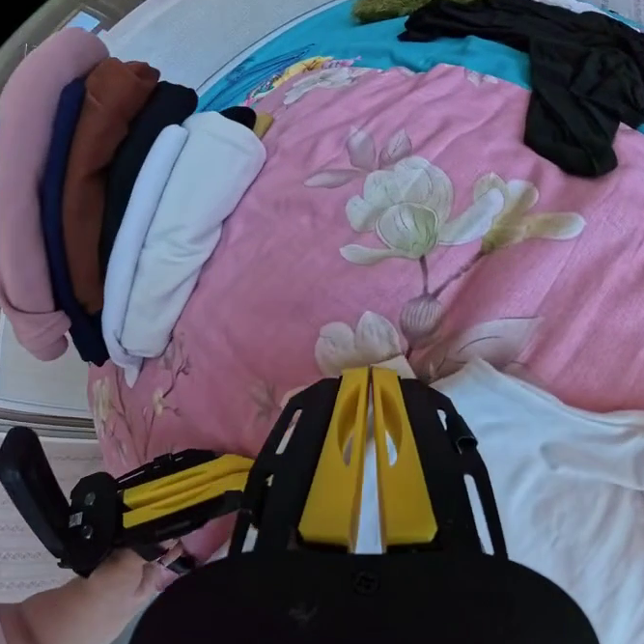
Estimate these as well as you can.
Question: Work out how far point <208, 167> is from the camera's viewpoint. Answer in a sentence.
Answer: The camera's distance to point <208, 167> comes out to 26.4 centimeters.

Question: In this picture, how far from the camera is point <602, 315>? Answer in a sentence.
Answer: From the lens, point <602, 315> is about 10.0 centimeters away.

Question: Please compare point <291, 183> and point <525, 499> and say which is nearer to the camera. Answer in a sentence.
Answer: Between point <525, 499> and point <291, 183>, the nearer to the camera turns out to be point <525, 499>.

